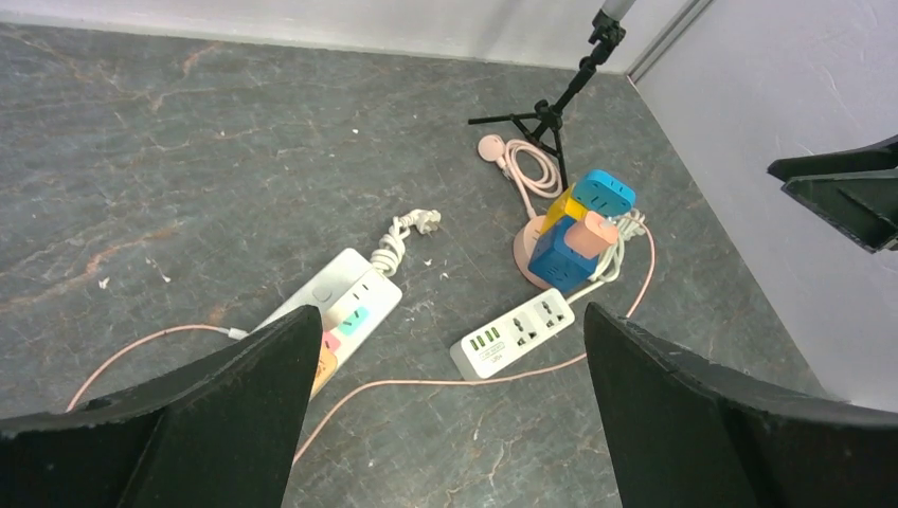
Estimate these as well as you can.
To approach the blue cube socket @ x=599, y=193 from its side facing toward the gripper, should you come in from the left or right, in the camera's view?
left
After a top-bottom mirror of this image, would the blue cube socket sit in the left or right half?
right
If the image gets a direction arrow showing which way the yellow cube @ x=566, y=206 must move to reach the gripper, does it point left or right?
left
